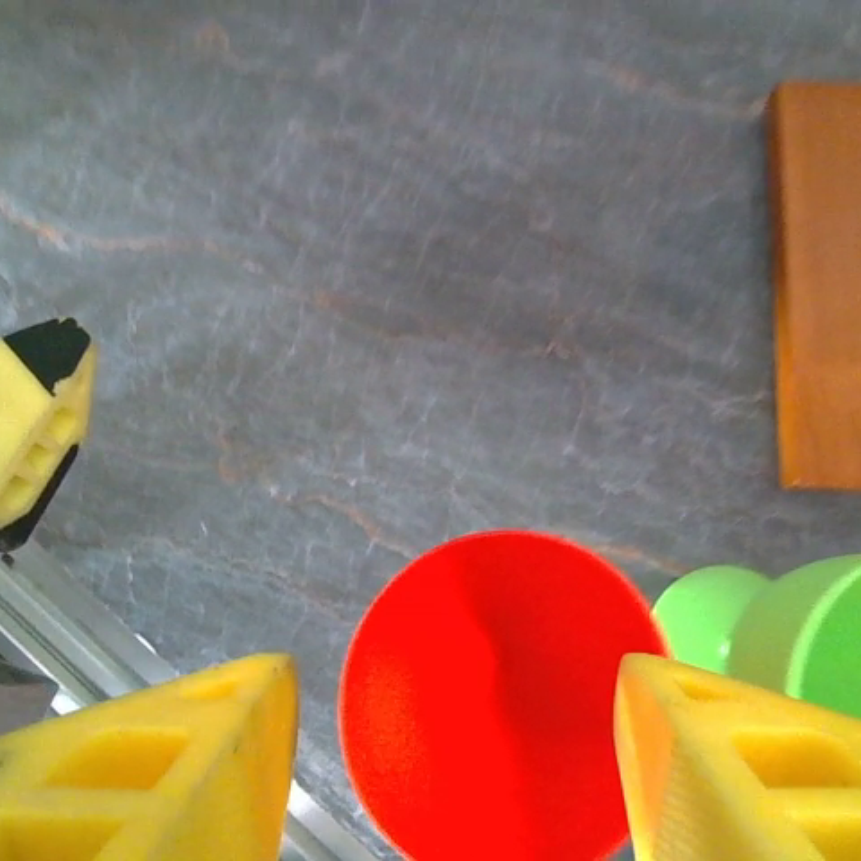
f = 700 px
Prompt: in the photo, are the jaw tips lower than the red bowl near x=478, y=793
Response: no

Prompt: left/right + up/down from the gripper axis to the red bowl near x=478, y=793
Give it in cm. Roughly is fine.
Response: right 1 cm, down 11 cm

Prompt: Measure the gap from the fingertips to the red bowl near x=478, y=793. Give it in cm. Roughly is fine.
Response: 12 cm

